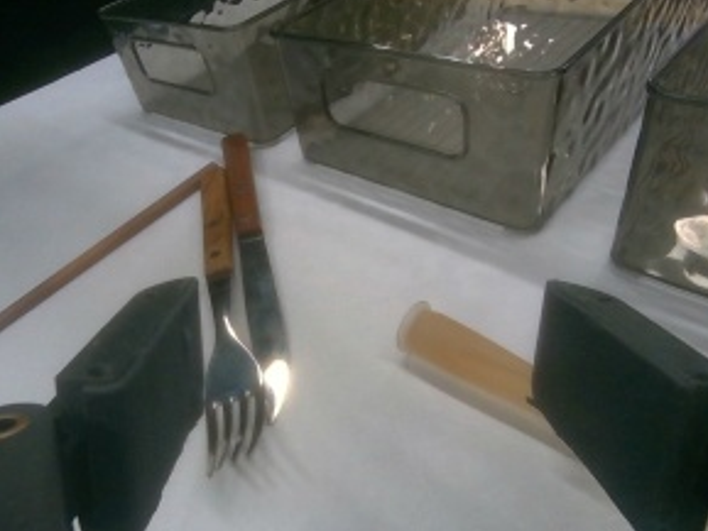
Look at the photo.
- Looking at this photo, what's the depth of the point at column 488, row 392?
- 18.4 cm
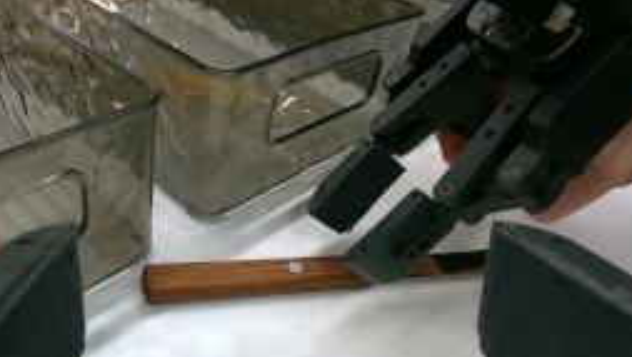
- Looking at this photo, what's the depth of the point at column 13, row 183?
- 14.8 cm
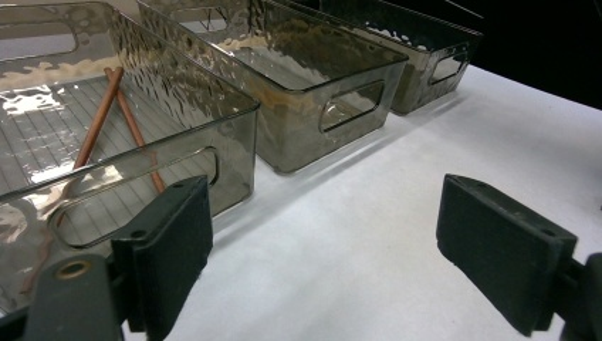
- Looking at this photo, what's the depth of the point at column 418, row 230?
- 22.9 cm
